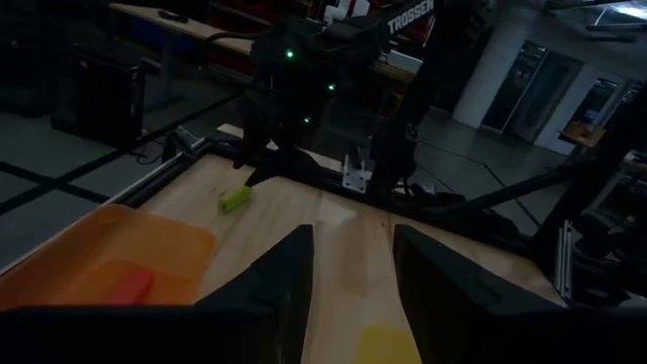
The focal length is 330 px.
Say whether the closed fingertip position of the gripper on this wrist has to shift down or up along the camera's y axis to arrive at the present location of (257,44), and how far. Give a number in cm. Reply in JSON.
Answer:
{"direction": "up", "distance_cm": 20.4}

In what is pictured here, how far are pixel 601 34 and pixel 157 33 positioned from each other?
19.833ft

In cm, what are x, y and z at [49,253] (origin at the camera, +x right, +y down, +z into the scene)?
(-24.3, 6.0, 28.4)

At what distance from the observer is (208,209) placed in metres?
0.501

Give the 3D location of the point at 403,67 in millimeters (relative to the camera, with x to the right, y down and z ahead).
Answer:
(591, -893, 2475)

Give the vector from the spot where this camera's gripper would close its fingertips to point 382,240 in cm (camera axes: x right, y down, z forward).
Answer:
(9.1, 7.9, 47.5)

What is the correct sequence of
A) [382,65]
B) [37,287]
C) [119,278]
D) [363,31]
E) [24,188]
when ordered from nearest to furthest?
[37,287]
[119,278]
[363,31]
[24,188]
[382,65]

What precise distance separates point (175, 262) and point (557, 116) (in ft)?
21.228

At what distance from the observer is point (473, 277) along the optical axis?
0.069 meters

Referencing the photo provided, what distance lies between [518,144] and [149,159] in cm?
567.6

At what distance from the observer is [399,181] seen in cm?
73.9

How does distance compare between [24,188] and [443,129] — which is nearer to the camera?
[24,188]

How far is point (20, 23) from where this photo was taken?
2064 millimetres

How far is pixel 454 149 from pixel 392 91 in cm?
212.4

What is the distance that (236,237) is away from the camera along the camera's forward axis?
1.530 ft

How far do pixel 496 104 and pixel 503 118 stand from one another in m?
0.281

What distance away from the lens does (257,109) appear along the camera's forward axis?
0.439m

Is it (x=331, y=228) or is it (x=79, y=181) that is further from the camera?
(x=79, y=181)

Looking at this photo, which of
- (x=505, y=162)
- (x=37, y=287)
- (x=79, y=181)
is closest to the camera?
(x=37, y=287)

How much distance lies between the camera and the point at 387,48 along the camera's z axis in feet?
1.583

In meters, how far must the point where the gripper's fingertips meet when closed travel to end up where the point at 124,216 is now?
0.339

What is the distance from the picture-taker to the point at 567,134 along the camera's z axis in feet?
16.817

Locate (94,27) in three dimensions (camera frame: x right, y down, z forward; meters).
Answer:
(-2.193, -1.489, 3.066)

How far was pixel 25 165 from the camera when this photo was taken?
1.772 meters

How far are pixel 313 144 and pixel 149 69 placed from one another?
1.918 metres

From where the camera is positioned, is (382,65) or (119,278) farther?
(382,65)

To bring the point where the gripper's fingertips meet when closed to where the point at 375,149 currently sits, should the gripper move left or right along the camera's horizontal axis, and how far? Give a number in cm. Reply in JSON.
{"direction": "right", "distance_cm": 9.0}
